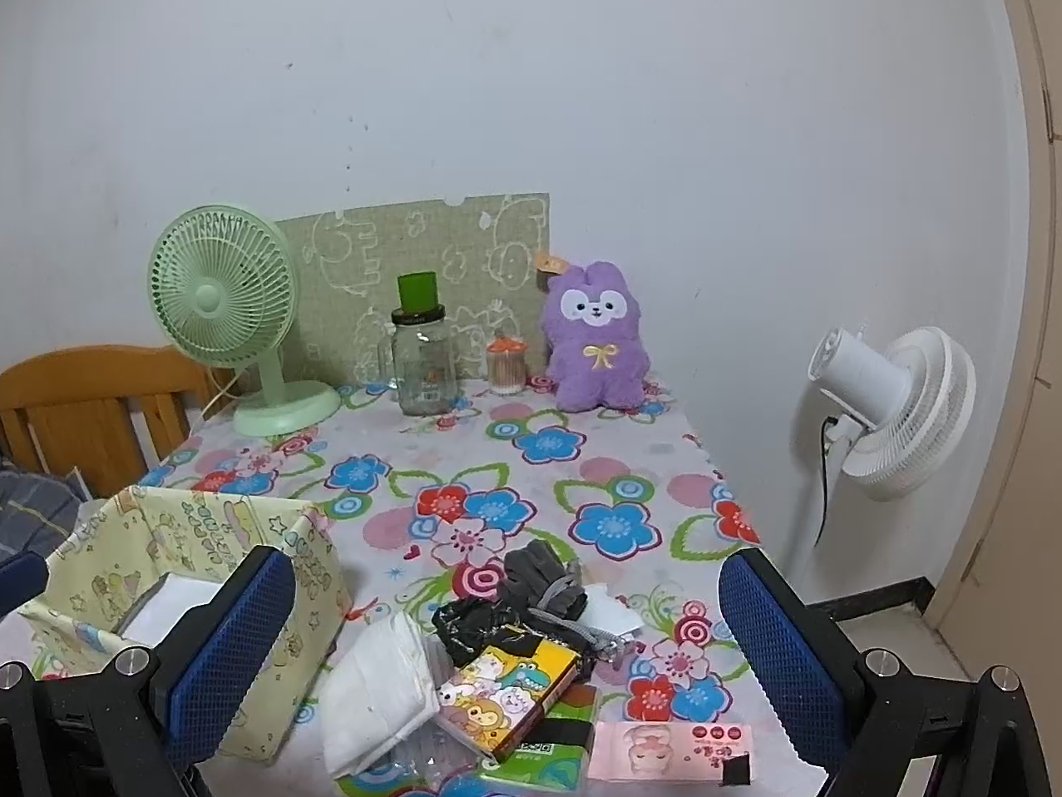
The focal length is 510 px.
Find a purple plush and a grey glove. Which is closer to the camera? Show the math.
Purple plush: pixel (594, 335), depth ~ 65.6 cm
Grey glove: pixel (544, 576), depth ~ 32.6 cm
Comparison: 32.6 < 65.6
Closer to the camera: grey glove
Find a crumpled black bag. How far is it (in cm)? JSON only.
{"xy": [477, 622], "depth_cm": 30.4}
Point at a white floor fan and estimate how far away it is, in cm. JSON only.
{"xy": [893, 410], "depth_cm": 59.4}
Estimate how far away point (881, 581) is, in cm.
100.1
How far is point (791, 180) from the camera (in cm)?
66.8
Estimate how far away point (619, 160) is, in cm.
67.7
